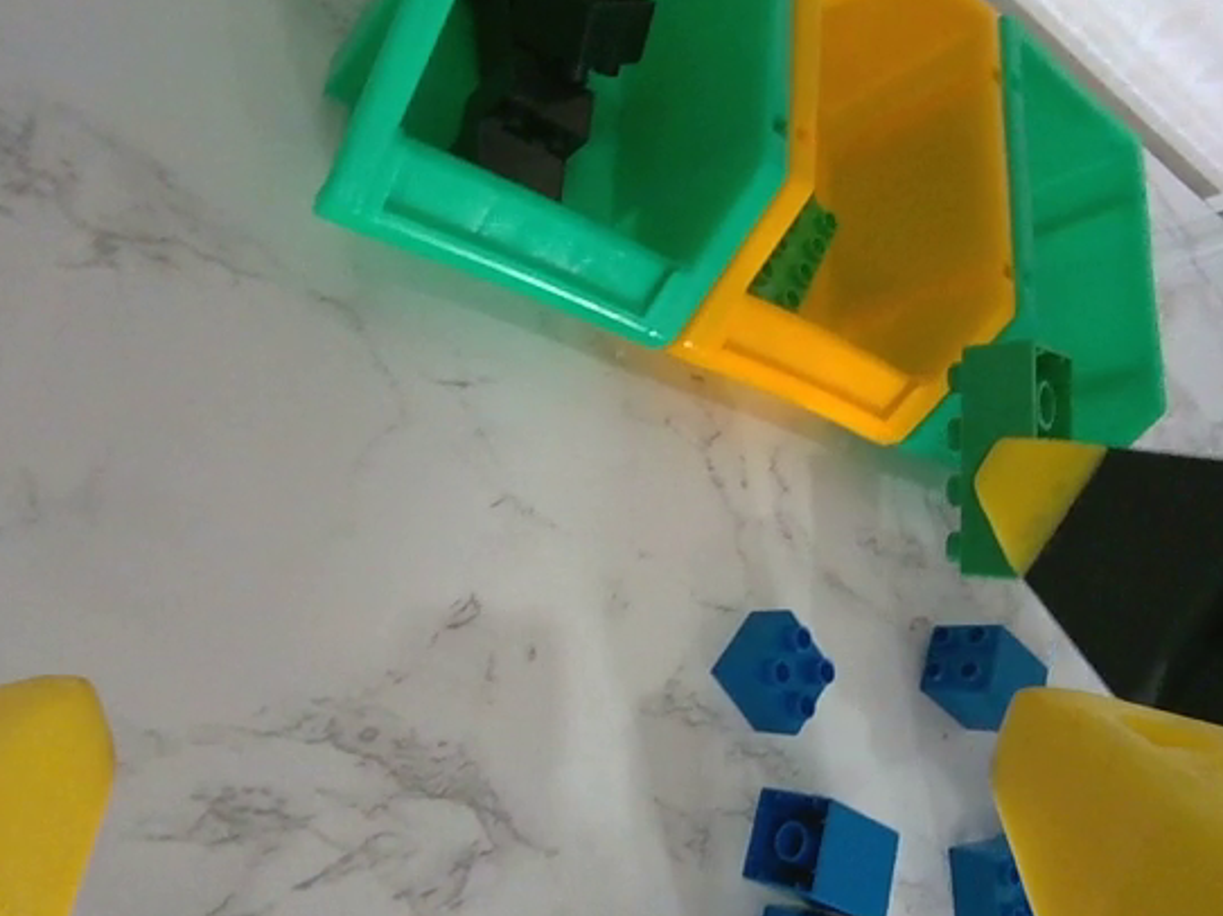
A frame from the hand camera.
1. With y measured upward from the image's bottom edge, is the y of the blue brick near (820, 851) greater than the y of the blue lego near (768, 671)?
no
2. Should a rope on the blue brick near (820, 851) be pulled leftwards to centre it in the frame?
yes
